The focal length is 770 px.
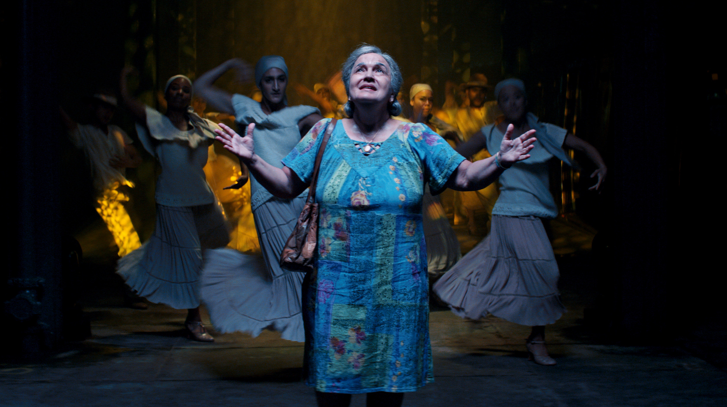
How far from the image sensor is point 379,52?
292 cm

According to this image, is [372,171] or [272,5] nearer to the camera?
[372,171]

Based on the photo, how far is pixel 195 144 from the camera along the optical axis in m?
5.43

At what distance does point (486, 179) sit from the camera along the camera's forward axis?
2.77 m

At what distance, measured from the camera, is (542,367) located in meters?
4.52

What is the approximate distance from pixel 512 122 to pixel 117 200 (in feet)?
12.5

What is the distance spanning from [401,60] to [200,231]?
428 cm

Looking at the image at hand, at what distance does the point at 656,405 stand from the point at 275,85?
112 inches

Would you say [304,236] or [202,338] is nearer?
[304,236]

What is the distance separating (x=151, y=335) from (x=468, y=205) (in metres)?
4.17

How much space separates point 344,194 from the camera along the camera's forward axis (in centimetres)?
276

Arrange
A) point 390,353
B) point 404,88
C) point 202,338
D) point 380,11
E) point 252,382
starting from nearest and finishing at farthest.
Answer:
point 390,353
point 252,382
point 202,338
point 404,88
point 380,11

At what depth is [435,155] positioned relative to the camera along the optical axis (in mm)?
2885

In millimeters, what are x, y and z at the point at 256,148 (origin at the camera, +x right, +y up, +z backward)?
(-679, 347, -4888)

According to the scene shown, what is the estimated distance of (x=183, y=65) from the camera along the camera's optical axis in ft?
30.9

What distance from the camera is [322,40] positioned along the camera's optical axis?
9475 millimetres

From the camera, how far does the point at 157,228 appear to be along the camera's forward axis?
5455mm

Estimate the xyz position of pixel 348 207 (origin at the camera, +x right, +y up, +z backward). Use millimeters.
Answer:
(-54, -16, -2760)

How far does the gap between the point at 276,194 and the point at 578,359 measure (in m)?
2.56

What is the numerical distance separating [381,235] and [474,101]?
4.32m

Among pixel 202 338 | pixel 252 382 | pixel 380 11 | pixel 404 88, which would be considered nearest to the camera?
pixel 252 382

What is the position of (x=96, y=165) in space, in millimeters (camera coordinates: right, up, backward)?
(-2272, 322, -6572)

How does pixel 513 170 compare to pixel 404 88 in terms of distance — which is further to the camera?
pixel 404 88
